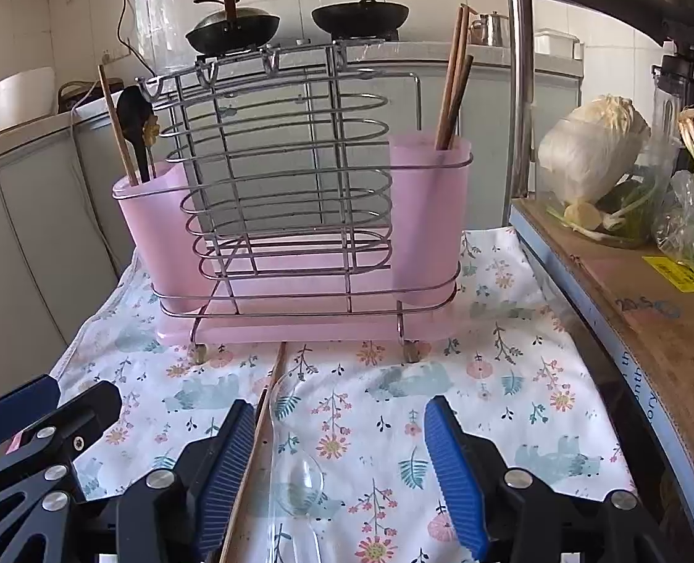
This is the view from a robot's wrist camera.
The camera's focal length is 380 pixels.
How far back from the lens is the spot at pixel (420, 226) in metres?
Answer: About 0.250 metres.
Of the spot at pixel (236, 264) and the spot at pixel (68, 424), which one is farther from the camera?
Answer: Farther: the spot at pixel (236, 264)
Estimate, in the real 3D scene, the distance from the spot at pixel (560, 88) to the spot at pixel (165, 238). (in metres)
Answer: Straight line: 1.087 metres.
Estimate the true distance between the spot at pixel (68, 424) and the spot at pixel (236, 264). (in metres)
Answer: I'd say 0.278 metres.
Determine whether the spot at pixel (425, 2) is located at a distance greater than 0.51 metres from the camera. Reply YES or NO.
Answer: YES.
